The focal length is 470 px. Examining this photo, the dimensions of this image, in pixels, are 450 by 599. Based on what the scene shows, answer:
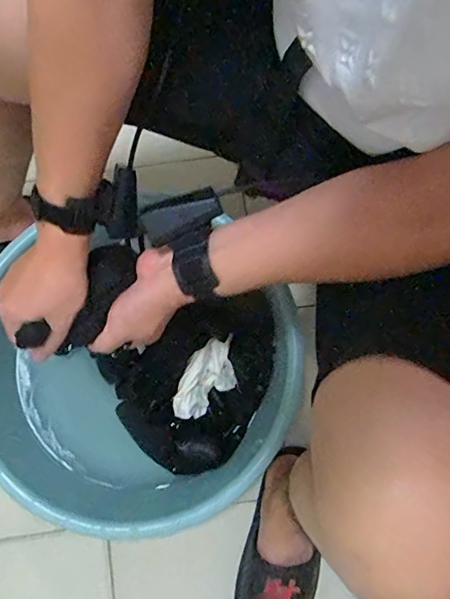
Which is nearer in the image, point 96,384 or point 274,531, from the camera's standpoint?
point 274,531

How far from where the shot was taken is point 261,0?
1.578 ft

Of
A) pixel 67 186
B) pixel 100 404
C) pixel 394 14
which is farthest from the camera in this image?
pixel 100 404

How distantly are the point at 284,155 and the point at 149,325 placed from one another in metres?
0.243

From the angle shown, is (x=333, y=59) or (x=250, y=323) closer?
(x=333, y=59)

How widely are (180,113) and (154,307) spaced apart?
0.230 m

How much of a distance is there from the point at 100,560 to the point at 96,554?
0.013 metres

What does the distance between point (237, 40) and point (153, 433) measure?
0.532m

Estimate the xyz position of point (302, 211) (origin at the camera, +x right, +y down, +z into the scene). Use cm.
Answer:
(6.4, -7.3, 39.1)

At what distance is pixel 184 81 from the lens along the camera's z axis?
50.8 cm

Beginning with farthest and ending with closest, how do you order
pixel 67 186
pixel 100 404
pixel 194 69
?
pixel 100 404 > pixel 194 69 > pixel 67 186

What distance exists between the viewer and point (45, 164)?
38.9 cm

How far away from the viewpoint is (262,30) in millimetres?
495

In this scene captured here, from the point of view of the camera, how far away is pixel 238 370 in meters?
0.701

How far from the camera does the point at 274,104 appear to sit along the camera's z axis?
514 mm

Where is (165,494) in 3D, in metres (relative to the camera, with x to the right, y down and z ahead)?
(-0.084, 0.275, 0.666)

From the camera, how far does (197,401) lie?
67.9 cm

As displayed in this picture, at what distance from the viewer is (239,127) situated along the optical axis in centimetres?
52.8

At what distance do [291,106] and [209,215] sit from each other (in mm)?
189

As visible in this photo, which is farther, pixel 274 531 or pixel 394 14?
pixel 274 531

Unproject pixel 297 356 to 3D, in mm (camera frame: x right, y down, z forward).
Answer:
(94, 74, 607)

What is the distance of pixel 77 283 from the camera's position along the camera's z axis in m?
0.452

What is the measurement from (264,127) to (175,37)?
0.130m
